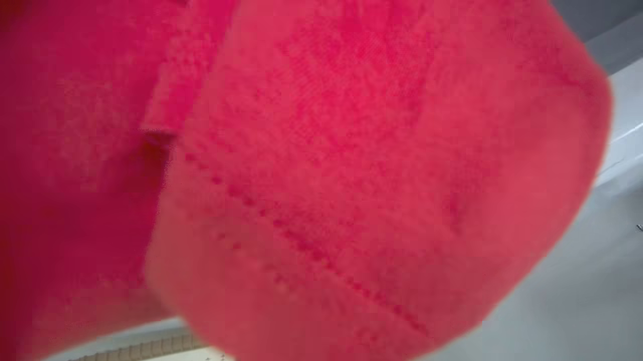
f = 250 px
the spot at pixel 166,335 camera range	6.9 inches
